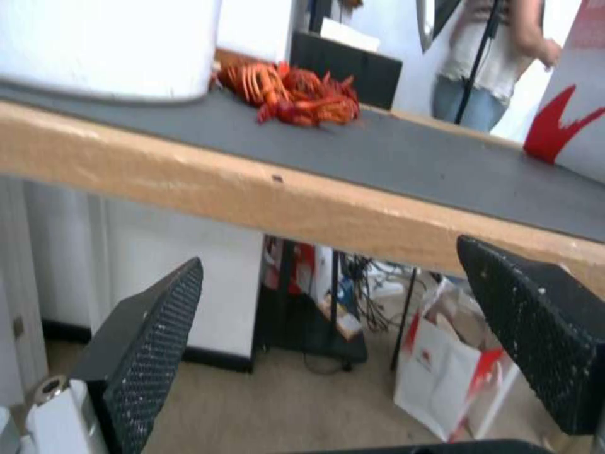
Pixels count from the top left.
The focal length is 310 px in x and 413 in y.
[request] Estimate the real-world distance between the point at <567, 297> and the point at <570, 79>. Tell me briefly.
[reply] It's about 60.8 cm.
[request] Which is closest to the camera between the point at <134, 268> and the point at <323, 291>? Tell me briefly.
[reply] The point at <134, 268> is closer to the camera.
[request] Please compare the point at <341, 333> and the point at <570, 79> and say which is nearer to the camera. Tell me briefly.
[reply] The point at <570, 79>, by the look of it.
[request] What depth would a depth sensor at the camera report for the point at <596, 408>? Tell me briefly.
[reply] Around 6.5 cm.
